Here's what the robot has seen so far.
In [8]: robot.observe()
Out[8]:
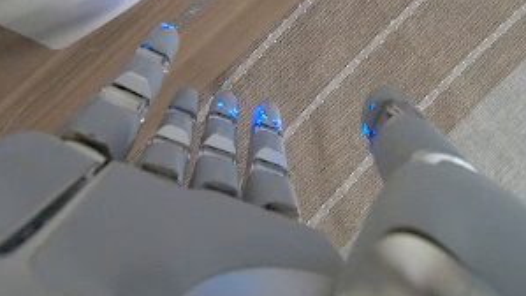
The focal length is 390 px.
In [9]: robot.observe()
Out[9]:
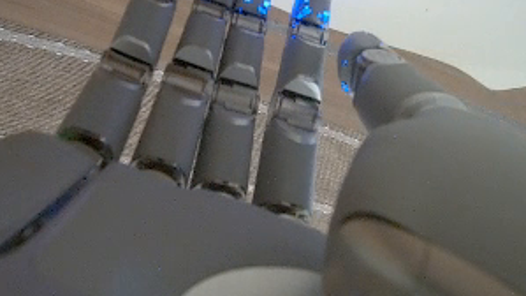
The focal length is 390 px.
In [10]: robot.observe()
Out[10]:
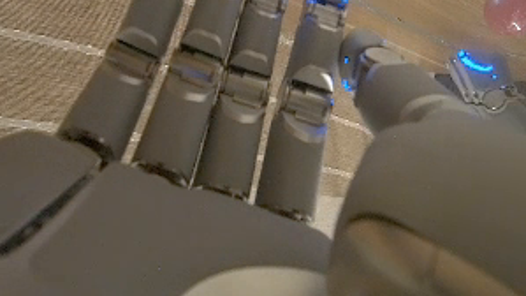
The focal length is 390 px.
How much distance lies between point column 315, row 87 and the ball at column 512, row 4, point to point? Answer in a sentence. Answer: The actual distance between point column 315, row 87 and the ball at column 512, row 4 is close to 26.9 centimetres.
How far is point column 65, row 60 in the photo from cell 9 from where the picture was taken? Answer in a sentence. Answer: In camera coordinates, point column 65, row 60 in the photo from cell 9 has a depth of 45.0 centimetres.
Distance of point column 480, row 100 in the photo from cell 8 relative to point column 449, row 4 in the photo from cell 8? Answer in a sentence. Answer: The actual distance between point column 449, row 4 in the photo from cell 8 and point column 480, row 100 in the photo from cell 8 is close to 13.8 centimetres.
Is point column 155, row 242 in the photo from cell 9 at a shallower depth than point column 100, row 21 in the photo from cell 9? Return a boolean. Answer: true
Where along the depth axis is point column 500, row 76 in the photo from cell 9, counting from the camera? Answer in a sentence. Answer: The camera sees point column 500, row 76 in the photo from cell 9 at a depth of 25.6 centimetres.
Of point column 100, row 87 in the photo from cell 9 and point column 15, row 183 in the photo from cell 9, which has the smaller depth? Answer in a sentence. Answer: Looking at point column 100, row 87 in the photo from cell 9 and point column 15, row 183 in the photo from cell 9, what sits nearer the lens is point column 15, row 183 in the photo from cell 9.
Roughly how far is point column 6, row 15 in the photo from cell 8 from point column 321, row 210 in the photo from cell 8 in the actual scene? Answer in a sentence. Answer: The estimated distance from point column 321, row 210 in the photo from cell 8 to point column 6, row 15 in the photo from cell 8 is 47.8 centimetres.
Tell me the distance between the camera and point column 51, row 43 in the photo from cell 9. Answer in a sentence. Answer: As far as I can tell, point column 51, row 43 in the photo from cell 9 is 44.0 centimetres from the camera.
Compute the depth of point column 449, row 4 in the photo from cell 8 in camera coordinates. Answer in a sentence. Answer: Point column 449, row 4 in the photo from cell 8 has a depth from the camera of 56.9 centimetres.
